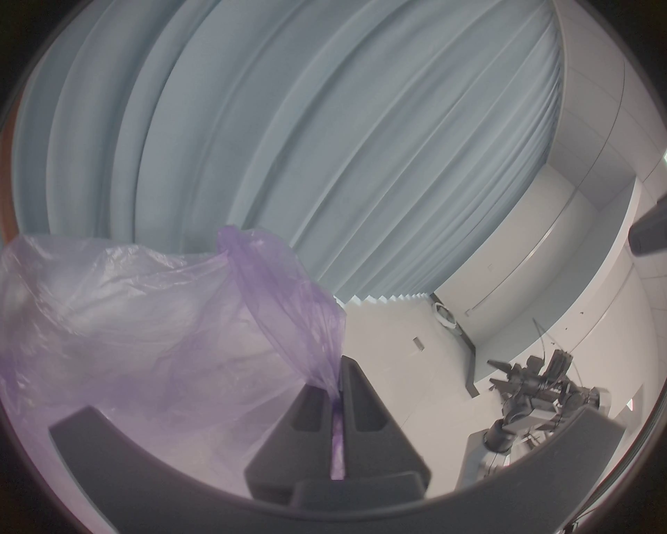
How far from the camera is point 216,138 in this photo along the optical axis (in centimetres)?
27.7

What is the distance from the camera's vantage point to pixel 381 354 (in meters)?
0.960

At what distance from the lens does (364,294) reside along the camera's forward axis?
121.9 centimetres

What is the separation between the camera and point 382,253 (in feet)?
2.828

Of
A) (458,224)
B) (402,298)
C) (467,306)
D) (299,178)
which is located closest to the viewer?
(299,178)

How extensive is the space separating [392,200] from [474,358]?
7.400 ft

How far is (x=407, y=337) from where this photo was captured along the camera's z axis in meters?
1.273

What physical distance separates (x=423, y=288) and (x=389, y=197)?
1632 millimetres

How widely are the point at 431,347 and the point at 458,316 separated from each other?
1.191 m

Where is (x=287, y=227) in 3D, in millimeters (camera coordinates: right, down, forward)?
(-126, -107, 476)

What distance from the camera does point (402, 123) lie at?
0.410 metres

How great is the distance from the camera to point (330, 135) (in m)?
0.350

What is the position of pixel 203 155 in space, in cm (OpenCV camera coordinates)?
(-27.3, -23.4, 28.9)

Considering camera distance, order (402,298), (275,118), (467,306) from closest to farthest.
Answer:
(275,118) < (402,298) < (467,306)

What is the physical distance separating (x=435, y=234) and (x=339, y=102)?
957 millimetres

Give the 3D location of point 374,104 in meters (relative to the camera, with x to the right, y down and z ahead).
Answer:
(0.091, -0.360, 0.308)

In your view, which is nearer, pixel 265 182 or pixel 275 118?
pixel 275 118

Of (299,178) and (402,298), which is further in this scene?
(402,298)

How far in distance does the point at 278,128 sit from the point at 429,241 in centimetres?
104.2

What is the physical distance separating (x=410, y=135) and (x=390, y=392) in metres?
1.087

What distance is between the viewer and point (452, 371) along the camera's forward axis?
1291 millimetres

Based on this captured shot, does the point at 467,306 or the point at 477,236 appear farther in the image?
the point at 467,306

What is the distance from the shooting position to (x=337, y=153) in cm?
37.3
